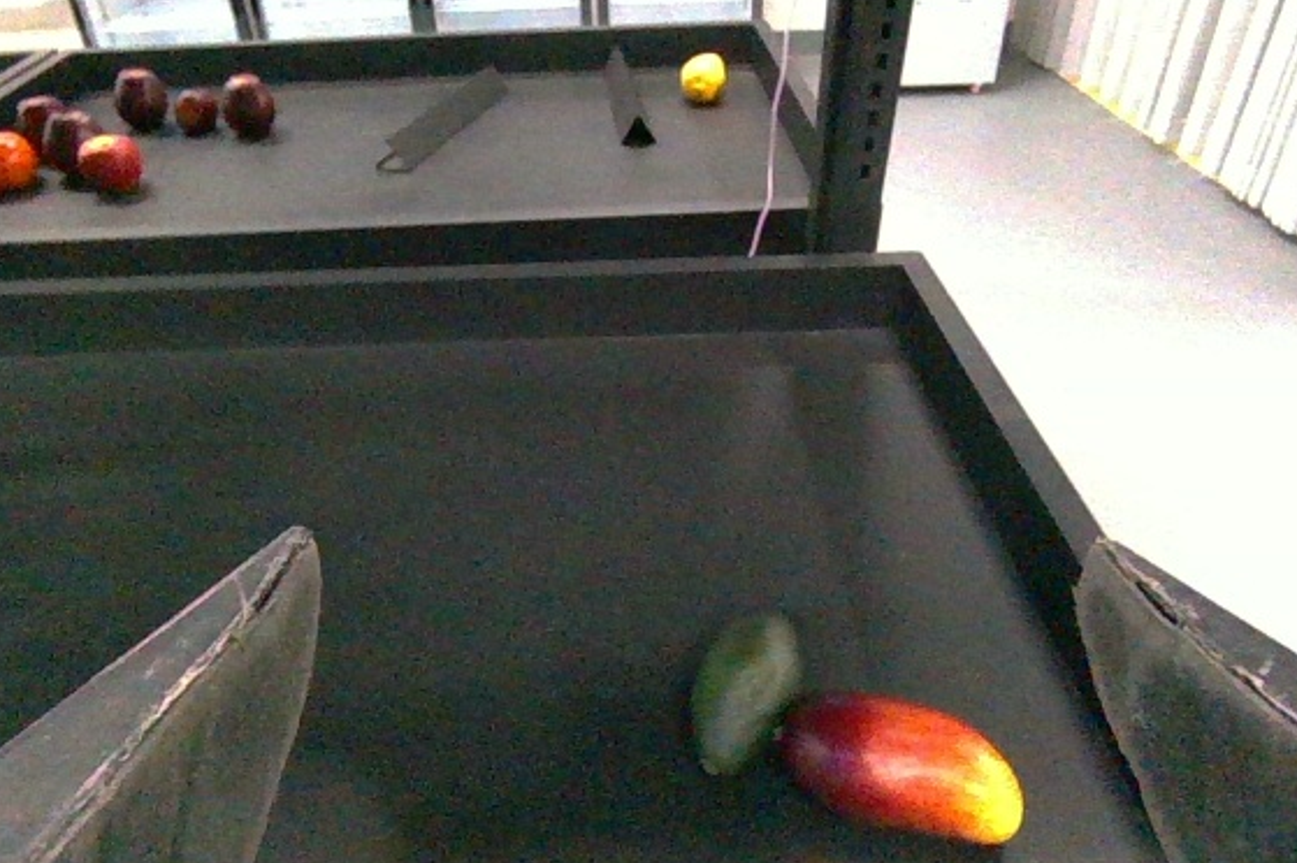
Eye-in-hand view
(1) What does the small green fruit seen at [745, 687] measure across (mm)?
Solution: 51 mm.
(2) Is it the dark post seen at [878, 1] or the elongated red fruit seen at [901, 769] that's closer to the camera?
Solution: The elongated red fruit.
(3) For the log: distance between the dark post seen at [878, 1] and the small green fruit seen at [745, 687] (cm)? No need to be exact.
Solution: 56 cm.
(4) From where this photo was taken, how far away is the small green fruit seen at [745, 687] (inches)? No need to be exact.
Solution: 20 in.
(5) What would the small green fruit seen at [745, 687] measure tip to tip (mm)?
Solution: 95 mm.
